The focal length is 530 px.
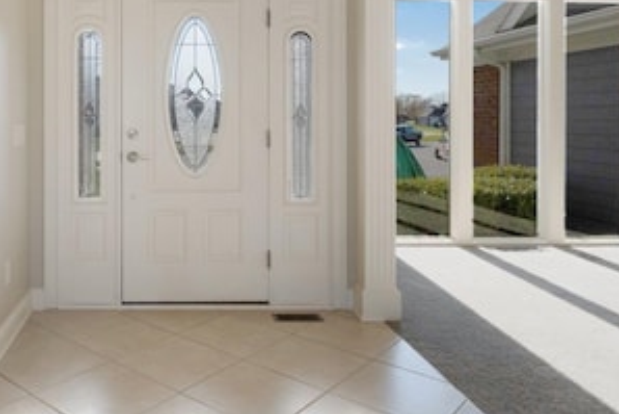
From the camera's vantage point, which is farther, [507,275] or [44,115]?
[507,275]

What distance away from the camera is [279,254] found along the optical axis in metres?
3.55

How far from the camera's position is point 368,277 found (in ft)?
11.5

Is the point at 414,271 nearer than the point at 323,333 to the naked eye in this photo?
No

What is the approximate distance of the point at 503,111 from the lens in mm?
5950

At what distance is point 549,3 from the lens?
18.3 feet

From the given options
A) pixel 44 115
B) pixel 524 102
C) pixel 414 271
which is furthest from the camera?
pixel 524 102

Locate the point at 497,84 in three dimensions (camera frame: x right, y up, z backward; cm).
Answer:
(177, 127, -586)

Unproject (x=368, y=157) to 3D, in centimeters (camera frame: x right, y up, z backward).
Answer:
(31, 32, -339)

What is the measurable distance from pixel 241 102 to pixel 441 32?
2.93 m

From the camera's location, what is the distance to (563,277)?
15.8ft

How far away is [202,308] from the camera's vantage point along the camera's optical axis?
3457 millimetres

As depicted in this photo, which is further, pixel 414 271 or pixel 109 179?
pixel 414 271

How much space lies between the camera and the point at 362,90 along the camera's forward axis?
335 centimetres

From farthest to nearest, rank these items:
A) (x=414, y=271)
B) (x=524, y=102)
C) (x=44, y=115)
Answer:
(x=524, y=102) > (x=414, y=271) > (x=44, y=115)

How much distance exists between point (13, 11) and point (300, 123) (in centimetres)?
188

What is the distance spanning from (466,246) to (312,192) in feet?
8.43

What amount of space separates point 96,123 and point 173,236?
2.87 ft

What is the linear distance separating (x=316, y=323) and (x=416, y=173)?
2.87 meters

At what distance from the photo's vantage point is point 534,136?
589 centimetres

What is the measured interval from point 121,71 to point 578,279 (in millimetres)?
3744

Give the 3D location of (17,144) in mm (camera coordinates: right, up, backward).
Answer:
(-1682, 345, -2772)

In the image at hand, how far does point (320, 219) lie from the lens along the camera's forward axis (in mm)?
3573
